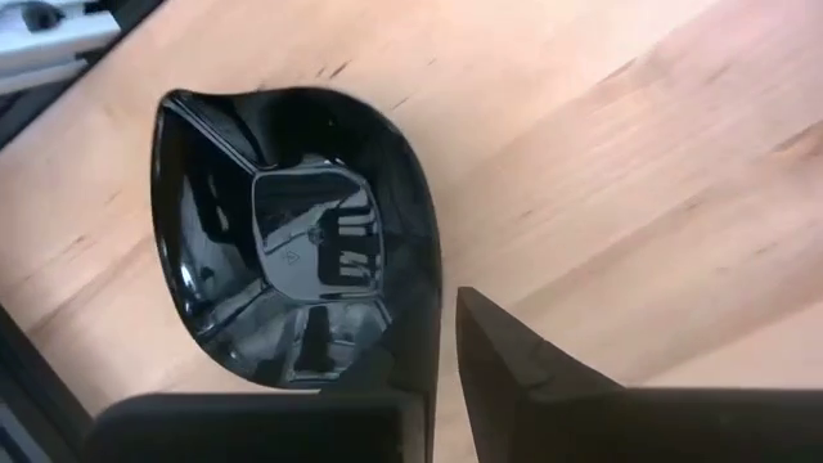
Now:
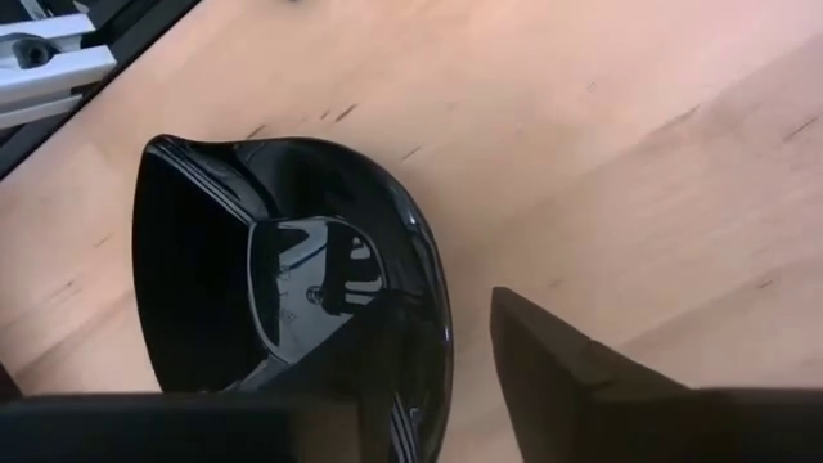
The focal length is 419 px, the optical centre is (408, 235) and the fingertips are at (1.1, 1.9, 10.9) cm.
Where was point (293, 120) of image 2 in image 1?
[291, 77]
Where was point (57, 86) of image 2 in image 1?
[61, 51]
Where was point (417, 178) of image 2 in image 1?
[406, 123]
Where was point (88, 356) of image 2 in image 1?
[102, 308]
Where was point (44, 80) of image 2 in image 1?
[49, 44]
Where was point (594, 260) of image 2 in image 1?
[557, 191]
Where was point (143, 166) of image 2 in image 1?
[159, 120]
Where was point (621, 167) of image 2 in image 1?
[576, 111]
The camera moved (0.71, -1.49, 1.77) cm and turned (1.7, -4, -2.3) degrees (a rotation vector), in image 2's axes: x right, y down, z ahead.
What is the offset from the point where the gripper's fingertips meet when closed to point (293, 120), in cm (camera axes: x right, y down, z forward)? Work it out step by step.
In image 1: (291, 77)
Lens distortion: small
Without the rotation = (291, 77) rotated by (-1.7, 4, 2.3) degrees = (329, 90)
Shift in x = 329 - 293 = 36 px
Pixels from centre = 329 - 408 = -79 px
Depth = (focal length × move right - pixels from centre × move ahead) / shift = (419 × 0.71 - (-79) × 1.77) / 36 = (297.49 - (-139.83)) / 36 = 437.32 / 36 = 12.1 cm
Right of the camera = (x - centre x) × depth / focal length = (293 - 408) × 12.1 / 419 = -3.3 cm
Down from the camera = (y - centre y) × depth / focal length = (120 - 235) × 12.1 / 419 = -3.3 cm
Offset = (right, down, depth) - fingertips = (-3.3, -3.3, 12.1) - (1.1, 1.9, 10.9) = (-4.4, -5.2, 1.2) cm
Between the fingers? no
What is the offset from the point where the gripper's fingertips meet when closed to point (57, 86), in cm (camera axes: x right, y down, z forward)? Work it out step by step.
In image 1: (61, 51)
Lens distortion: small
Without the rotation = (61, 51) rotated by (-1.7, 4, 2.3) degrees = (118, 62)
Shift in x = 118 - 57 = 61 px
Pixels from centre = 118 - 408 = -290 px
Depth = (focal length × move right - pixels from centre × move ahead) / shift = (419 × 0.71 - (-290) × 1.77) / 61 = (297.49 - (-513.3)) / 61 = 810.79 / 61 = 13.3 cm
Right of the camera ≈ -11.3 cm
Down from the camera ≈ -4.8 cm
Offset = (right, down, depth) - fingertips = (-11.3, -4.8, 13.3) - (1.1, 1.9, 10.9) = (-12.4, -6.7, 2.4) cm
Between the fingers? no
